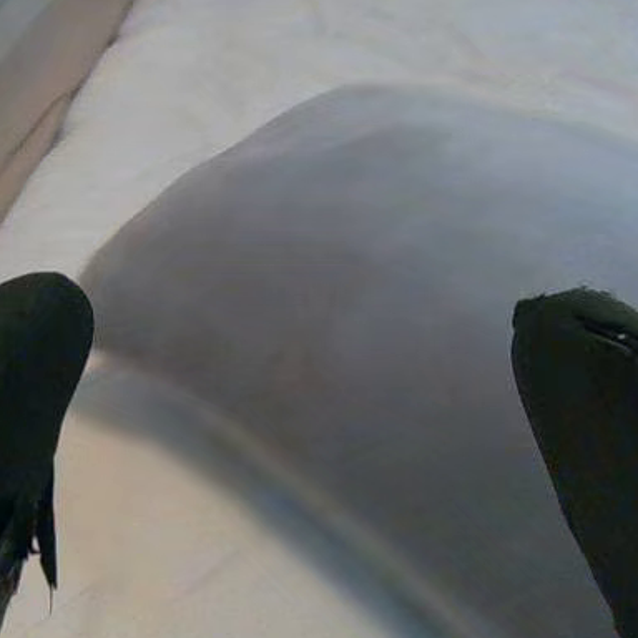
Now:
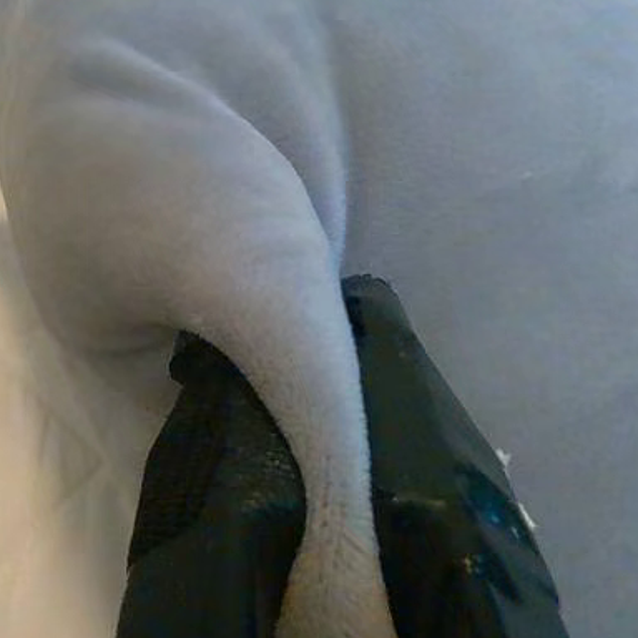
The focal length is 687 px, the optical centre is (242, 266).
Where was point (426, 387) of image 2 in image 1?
on the gripper
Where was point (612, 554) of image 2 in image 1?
out of view
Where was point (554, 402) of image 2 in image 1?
out of view
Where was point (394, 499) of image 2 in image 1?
on the gripper
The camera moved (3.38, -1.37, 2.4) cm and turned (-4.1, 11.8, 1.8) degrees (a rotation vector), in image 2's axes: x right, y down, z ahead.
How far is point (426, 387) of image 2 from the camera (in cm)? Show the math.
Match in image 1: it moves with the camera, so can't triangulate
Estimated depth ≈ 6.7 cm
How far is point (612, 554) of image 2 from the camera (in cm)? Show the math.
Match in image 1: out of view, so can't triangulate
Estimated depth ≈ 8.1 cm
